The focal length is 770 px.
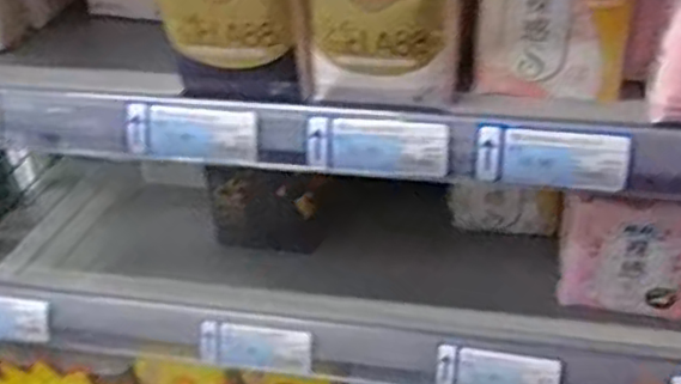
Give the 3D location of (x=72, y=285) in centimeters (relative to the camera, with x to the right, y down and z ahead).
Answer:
(-23.0, 7.9, 67.4)

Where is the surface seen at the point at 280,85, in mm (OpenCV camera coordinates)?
(-40, -71, 509)

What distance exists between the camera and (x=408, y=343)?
0.617 meters

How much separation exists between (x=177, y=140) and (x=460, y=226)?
303 millimetres

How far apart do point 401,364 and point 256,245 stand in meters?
0.173

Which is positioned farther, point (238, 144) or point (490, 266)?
point (490, 266)

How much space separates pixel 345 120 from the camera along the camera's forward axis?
50.4 centimetres

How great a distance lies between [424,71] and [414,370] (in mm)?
261

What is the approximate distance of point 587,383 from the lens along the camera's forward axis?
593mm

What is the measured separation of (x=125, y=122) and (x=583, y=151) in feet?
1.008

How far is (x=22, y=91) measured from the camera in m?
0.545

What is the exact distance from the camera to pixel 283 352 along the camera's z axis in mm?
633

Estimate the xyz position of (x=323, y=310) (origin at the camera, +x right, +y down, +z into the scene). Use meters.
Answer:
(-0.014, 0.096, 0.640)

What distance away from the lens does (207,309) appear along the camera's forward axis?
65.7cm

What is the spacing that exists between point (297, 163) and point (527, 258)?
281 mm

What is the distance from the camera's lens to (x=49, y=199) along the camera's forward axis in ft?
2.592

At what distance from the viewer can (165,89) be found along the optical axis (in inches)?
21.00

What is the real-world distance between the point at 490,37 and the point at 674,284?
10.06 inches

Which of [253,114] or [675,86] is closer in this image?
[675,86]

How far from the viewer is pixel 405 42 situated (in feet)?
1.520

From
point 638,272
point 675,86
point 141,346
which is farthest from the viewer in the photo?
point 141,346

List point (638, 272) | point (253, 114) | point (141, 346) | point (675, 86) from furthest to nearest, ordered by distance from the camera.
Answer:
point (141, 346) → point (638, 272) → point (253, 114) → point (675, 86)

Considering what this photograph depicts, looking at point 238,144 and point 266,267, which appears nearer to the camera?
point 238,144
